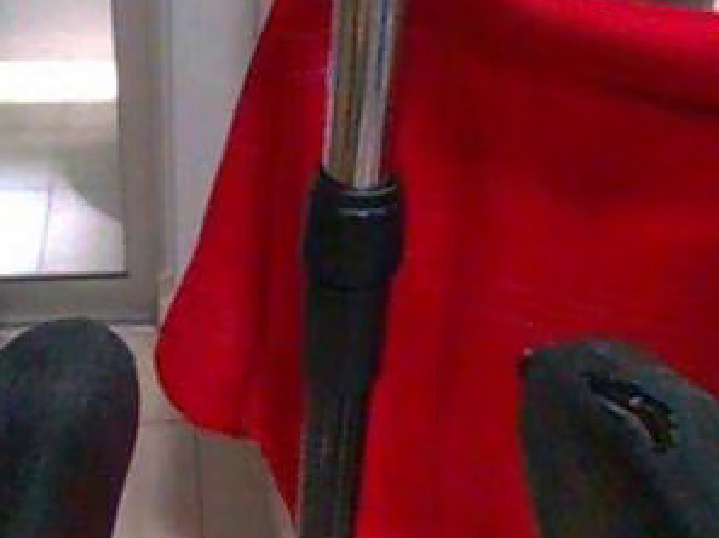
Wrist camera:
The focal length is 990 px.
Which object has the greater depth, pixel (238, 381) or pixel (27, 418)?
Pixel (238, 381).
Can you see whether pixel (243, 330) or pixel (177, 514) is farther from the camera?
Pixel (177, 514).
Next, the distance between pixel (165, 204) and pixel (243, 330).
79.0 cm.
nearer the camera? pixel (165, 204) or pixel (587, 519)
Pixel (587, 519).
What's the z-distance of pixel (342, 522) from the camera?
36.9 cm.
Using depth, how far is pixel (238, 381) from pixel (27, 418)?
37.4 cm.
